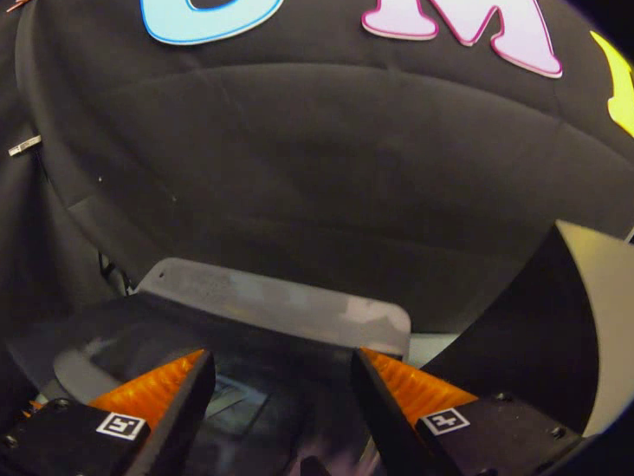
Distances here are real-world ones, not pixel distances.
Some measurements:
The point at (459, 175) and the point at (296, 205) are 32.0 cm apart.
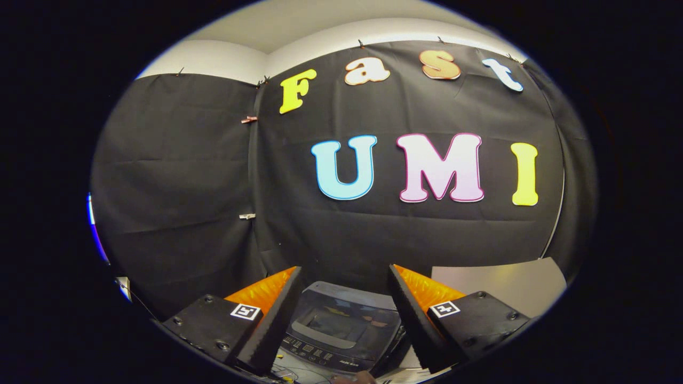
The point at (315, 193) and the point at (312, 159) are 19.9 cm apart.
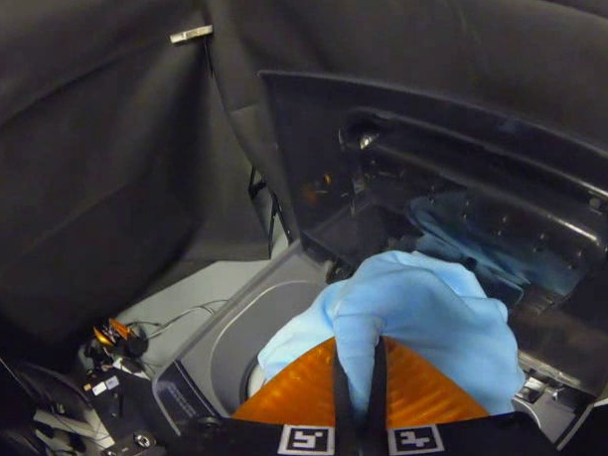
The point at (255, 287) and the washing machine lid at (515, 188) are 28.7 cm apart.
